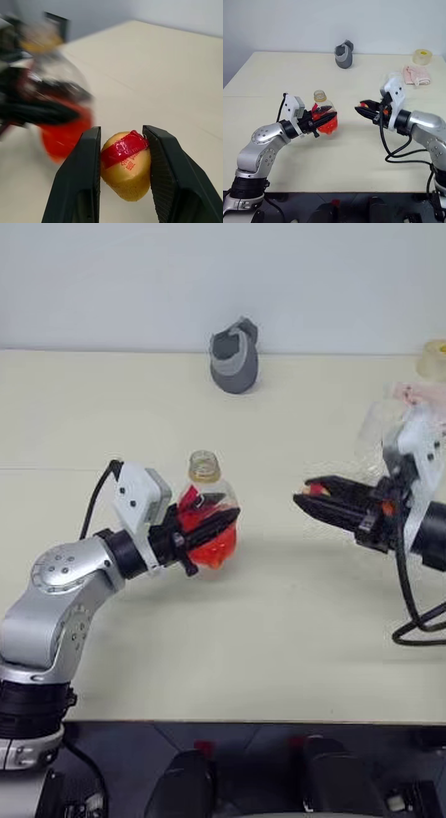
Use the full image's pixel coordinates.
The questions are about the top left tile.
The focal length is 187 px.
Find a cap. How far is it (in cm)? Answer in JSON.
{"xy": [126, 164], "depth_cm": 8.1}
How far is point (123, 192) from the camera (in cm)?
8.6
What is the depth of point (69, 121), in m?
0.176
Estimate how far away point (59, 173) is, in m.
0.065
